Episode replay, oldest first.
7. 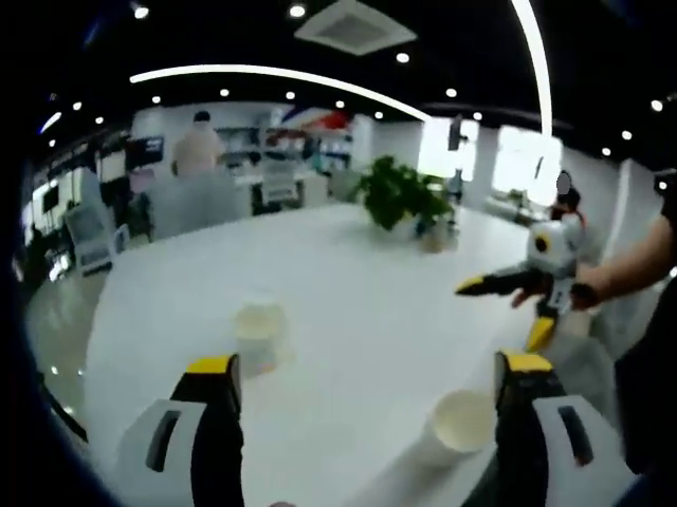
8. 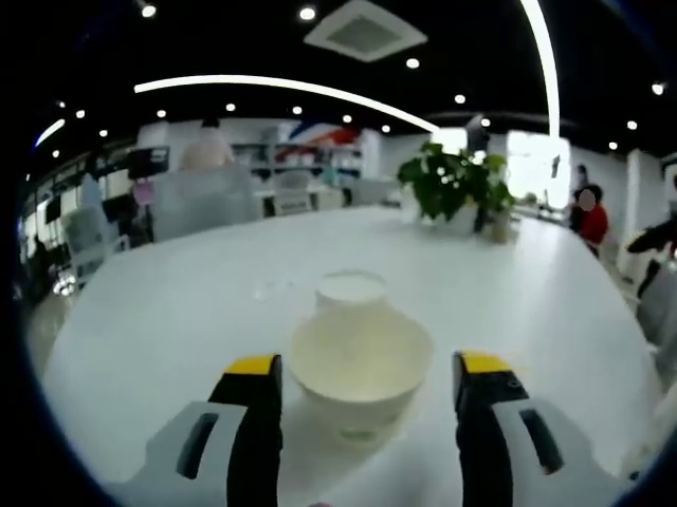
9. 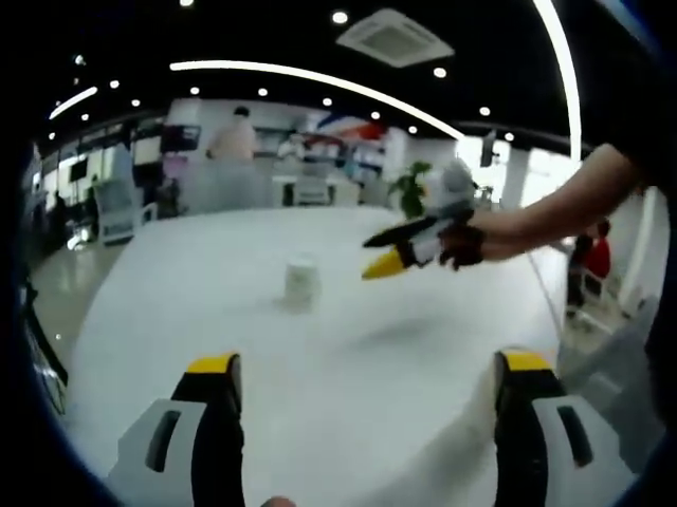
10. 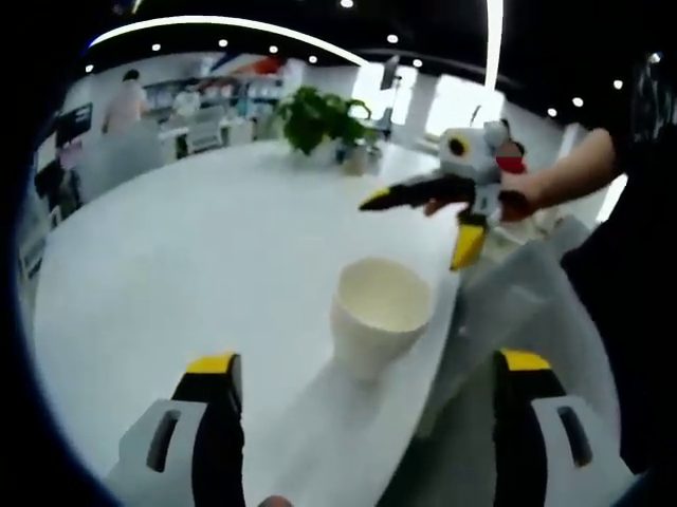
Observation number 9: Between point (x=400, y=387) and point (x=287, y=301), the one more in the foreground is point (x=400, y=387).
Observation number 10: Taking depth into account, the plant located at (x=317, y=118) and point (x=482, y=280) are 64 centimeters apart.
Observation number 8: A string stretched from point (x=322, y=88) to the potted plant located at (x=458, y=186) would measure 350 centimeters.
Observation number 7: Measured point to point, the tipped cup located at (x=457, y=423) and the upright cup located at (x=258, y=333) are 27 centimeters apart.
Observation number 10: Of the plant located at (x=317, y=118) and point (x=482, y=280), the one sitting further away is the plant located at (x=317, y=118).
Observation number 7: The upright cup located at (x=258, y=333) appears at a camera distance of 28 centimeters.
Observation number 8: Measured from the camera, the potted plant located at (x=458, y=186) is 58 centimeters away.
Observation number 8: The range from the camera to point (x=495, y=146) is 409 centimeters.
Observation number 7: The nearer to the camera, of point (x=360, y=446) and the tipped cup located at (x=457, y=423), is the tipped cup located at (x=457, y=423).
